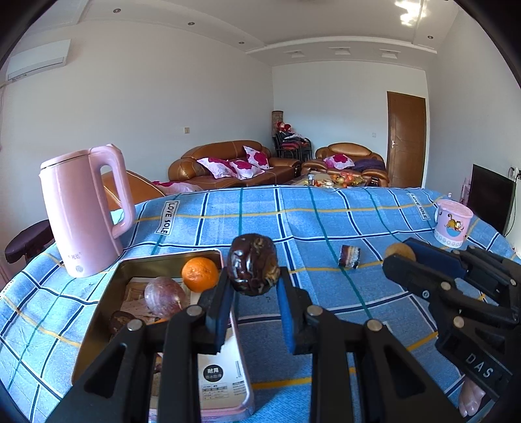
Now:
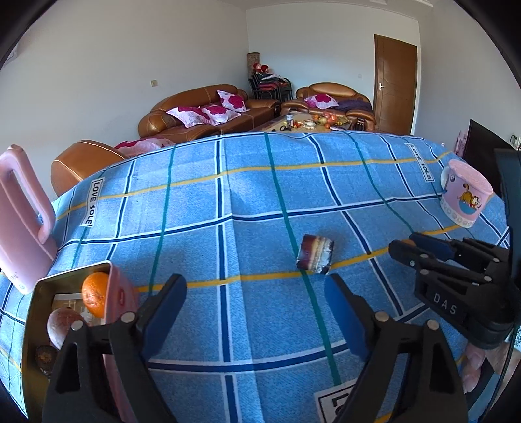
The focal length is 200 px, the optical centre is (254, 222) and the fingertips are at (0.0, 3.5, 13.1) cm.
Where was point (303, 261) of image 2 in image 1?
[343, 259]
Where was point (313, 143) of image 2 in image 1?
[341, 195]
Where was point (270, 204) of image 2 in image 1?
[316, 232]
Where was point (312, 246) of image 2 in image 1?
[348, 250]
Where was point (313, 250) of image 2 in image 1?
[348, 252]
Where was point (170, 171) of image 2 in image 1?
[241, 205]
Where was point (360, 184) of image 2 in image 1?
[374, 223]
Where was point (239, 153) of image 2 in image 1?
[292, 199]
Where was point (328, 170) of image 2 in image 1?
[352, 214]
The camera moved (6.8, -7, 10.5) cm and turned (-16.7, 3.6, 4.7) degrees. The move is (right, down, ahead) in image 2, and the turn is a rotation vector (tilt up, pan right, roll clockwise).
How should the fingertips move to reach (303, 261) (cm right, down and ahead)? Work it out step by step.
Match in image 1: (343, 259)
Lens distortion: small
Without the rotation = (343, 259) rotated by (16.7, -3.6, -4.7) degrees = (328, 193)
Shift in y = 193 - 261 = -68 px
Pixels from centre = 193 - 222 = -29 px
Depth = (focal length * move down - pixels from centre * move ahead) / shift = (200 * (-7) - (-29) * 10.5) / (-68) = (-1400 - (-304.5)) / (-68) = -1095.5 / (-68) = 16.1 cm
Right of the camera ~ 4.1 cm
Down from the camera ~ 3.3 cm
From the fingertips = (right, down, depth) - fingertips = (4.1, 3.3, 16.1) - (0.0, 3.5, 13.1) = (4.1, -0.2, 3.0) cm
Is that point where the fingertips would close? no
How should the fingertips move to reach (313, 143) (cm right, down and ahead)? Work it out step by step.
Match in image 1: (341, 195)
Lens distortion: too large to triangulate
Depth ~ 29.3 cm
Right of the camera ~ 9.4 cm
Down from the camera ~ -12.7 cm
From the fingertips = (right, down, depth) - fingertips = (9.4, -12.7, 29.3) - (0.0, 3.5, 13.1) = (9.4, -16.2, 16.2) cm
Is that point where the fingertips would close? no
